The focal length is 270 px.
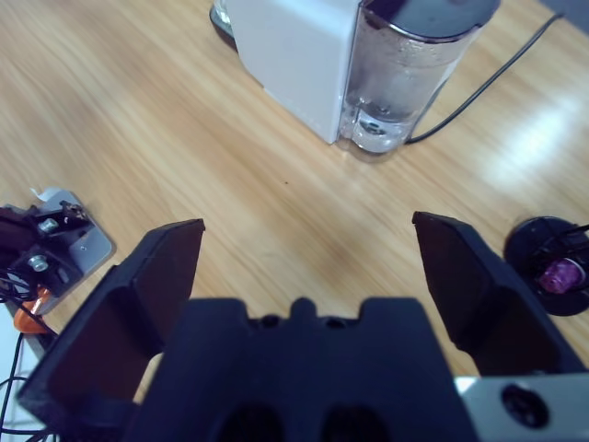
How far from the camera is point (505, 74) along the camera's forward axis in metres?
0.370

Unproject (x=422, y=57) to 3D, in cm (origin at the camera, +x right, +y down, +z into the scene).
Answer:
(8.5, -12.4, 19.0)

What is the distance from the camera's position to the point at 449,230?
0.094 m

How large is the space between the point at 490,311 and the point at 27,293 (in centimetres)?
39.7

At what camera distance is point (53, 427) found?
0.162ft

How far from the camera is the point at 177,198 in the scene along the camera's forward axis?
0.331 metres

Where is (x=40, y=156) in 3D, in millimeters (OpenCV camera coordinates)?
(-344, -102, 350)

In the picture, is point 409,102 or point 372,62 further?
point 409,102

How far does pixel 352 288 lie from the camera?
0.300 m

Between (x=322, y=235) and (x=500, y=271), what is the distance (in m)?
0.244

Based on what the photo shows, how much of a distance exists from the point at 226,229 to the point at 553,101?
1.521 feet

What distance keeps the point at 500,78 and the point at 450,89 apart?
7.5cm

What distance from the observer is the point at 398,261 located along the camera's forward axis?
0.308m

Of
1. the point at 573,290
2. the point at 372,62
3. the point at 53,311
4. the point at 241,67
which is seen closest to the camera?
the point at 372,62

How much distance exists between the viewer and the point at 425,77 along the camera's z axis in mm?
209

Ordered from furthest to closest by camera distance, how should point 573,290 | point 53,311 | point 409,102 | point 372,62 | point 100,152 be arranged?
point 100,152, point 53,311, point 573,290, point 409,102, point 372,62

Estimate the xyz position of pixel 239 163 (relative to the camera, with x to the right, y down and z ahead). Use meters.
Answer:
(-0.078, -0.089, 0.343)

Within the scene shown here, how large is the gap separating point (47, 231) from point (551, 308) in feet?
1.772

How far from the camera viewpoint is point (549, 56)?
378 millimetres

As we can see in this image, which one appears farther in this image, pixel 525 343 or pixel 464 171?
pixel 464 171

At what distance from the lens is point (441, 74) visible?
0.212 metres

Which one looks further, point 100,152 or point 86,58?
point 86,58

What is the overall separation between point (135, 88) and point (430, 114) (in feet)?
1.309
